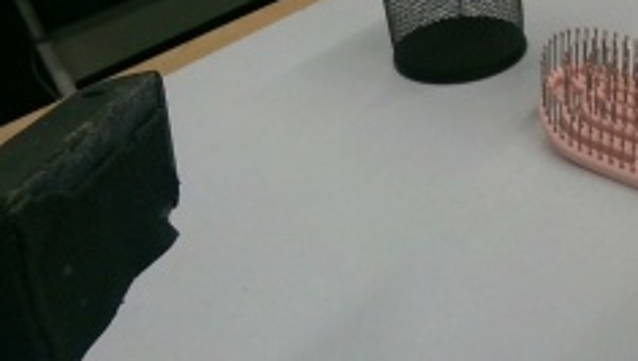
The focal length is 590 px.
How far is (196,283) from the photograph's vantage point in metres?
0.249

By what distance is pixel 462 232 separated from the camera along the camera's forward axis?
23.4 cm

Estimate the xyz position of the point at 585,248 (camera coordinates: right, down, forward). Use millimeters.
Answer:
(98, 25, 209)

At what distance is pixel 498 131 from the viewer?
0.282 metres

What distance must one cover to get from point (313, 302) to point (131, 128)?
14.8 centimetres

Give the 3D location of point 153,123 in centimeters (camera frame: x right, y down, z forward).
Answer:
(-2.5, -0.9, 9.2)

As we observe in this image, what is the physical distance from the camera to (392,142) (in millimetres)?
298

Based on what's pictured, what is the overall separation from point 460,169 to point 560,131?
0.158 ft

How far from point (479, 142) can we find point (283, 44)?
0.206 m

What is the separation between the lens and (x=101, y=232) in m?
0.081

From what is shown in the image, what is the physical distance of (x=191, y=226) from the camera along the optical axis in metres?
0.282

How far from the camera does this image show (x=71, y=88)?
161.4 centimetres

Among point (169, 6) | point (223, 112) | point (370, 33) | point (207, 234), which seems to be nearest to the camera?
point (207, 234)

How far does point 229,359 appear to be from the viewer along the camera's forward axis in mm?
213

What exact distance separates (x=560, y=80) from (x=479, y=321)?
0.135 m

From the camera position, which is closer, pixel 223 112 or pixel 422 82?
pixel 422 82

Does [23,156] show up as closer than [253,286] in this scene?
Yes

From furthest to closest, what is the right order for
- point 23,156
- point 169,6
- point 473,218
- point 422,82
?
1. point 169,6
2. point 422,82
3. point 473,218
4. point 23,156

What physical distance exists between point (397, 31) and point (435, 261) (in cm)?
15.9

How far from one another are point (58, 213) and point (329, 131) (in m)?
0.253

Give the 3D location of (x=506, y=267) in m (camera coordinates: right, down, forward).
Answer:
(0.069, 0.032, 0.212)

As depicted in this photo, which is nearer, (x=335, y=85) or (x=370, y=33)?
(x=335, y=85)

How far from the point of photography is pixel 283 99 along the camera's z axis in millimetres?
366
